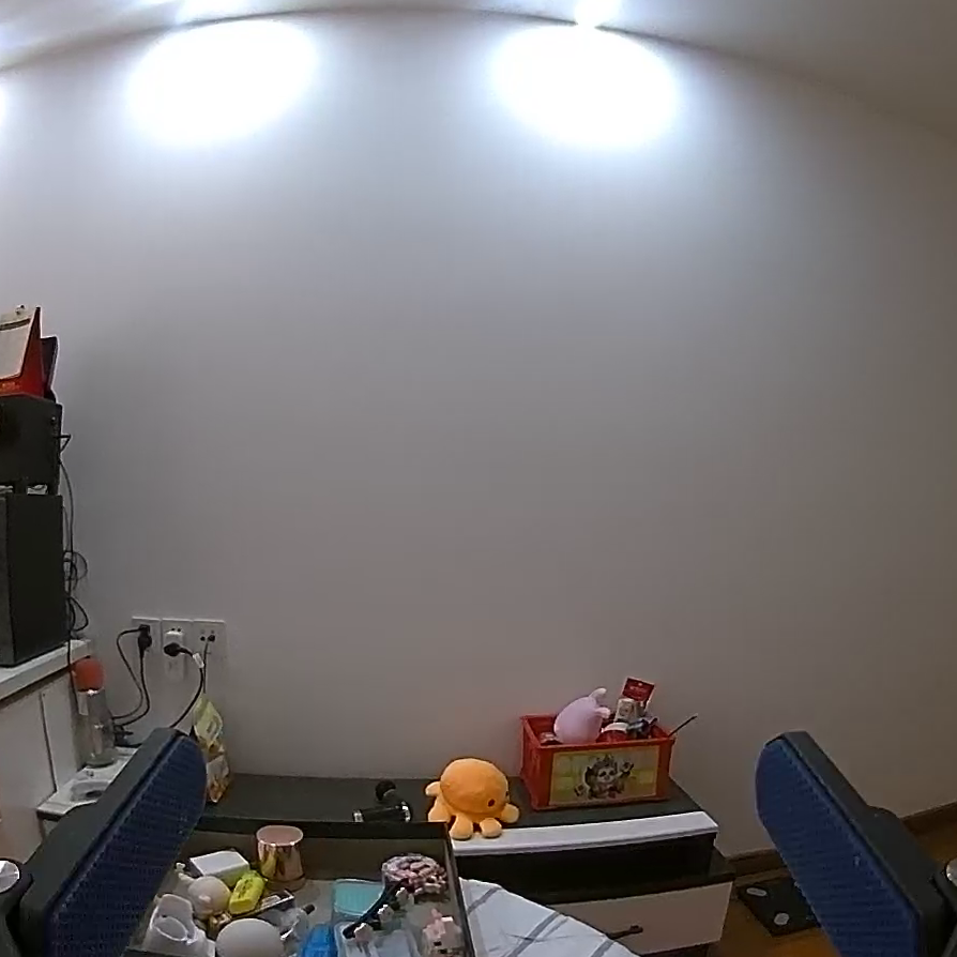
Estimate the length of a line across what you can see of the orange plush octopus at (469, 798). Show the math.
True size ≈ 15.2 cm
Edge pixels: (435, 802), (508, 795)
Apparent size = √((508 - 435)² + (802 - 795)²) = 73 px
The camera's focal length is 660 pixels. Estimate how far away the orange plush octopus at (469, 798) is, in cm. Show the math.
Distance = focal length · true size / apparent size = 660 · 15.2 / 73 = 137.4 cm
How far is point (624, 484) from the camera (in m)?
1.60
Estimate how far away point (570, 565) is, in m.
1.59
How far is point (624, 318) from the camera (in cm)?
158.8
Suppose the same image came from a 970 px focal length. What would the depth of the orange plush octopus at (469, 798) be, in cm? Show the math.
Distance = focal length · true size / apparent size = 970 · 15.2 / 73 = 202.0 cm
